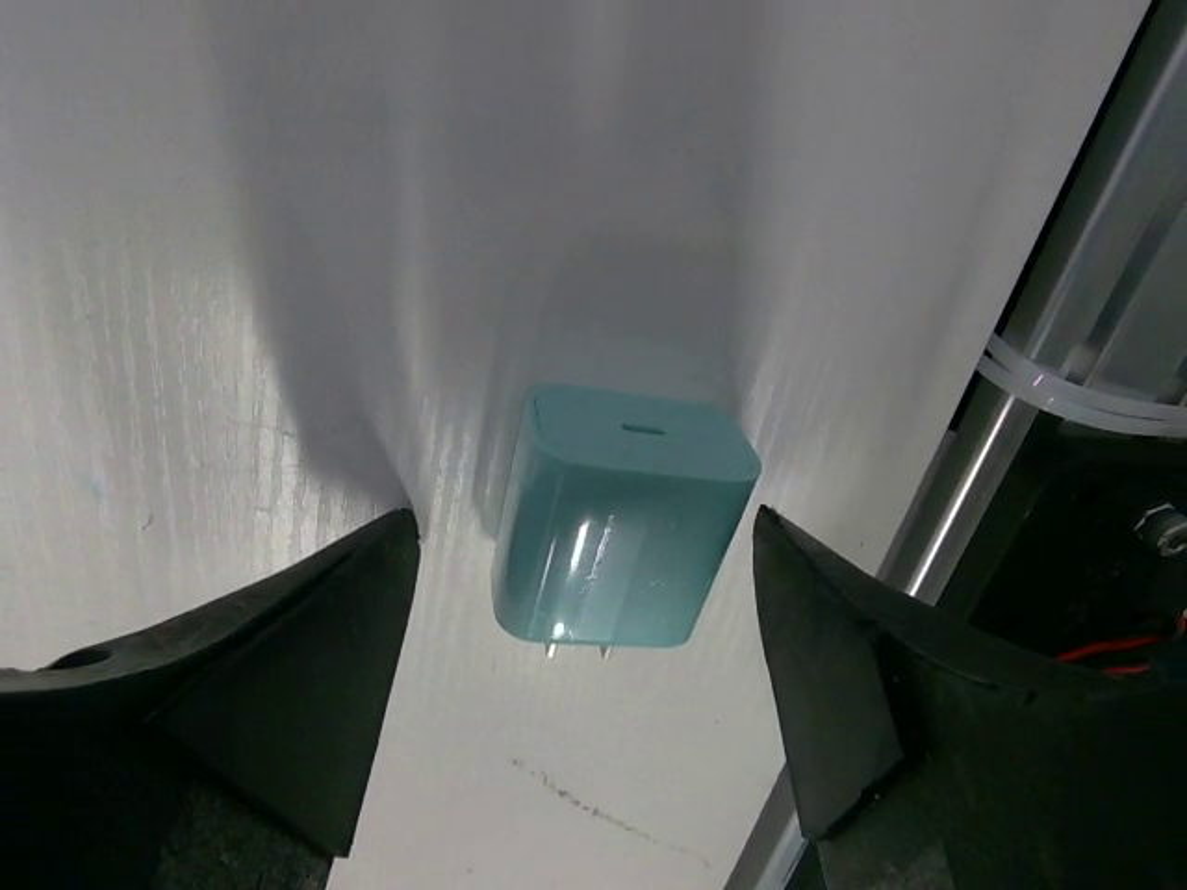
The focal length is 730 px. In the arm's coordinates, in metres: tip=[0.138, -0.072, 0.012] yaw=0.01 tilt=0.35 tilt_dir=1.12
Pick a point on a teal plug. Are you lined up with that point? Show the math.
Teal plug: at (627, 490)
Where the gripper would land: (581, 531)
Offset right in the picture ≈ 0.006 m
Offset up in the picture ≈ 0.024 m
Picture right, in the arm's axes = (cos(yaw), sin(yaw)) = (cos(0.01), sin(0.01)) = (1.000, 0.010)
Picture up, in the arm's axes = (-sin(yaw), cos(yaw)) = (-0.010, 1.000)
Move = offset right * picture right + offset up * picture up = 0.006 * (1.000, 0.010) + 0.024 * (-0.010, 1.000) = (0.006, 0.024) m
Target = tip + move = (0.138, -0.072) + (0.006, 0.024) = (0.144, -0.048) m
Length of the move = sqrt(0.006^2 + 0.024^2) = 0.025 m
Lined up (within 0.02 m)? 0.025 >= 0.02, so no
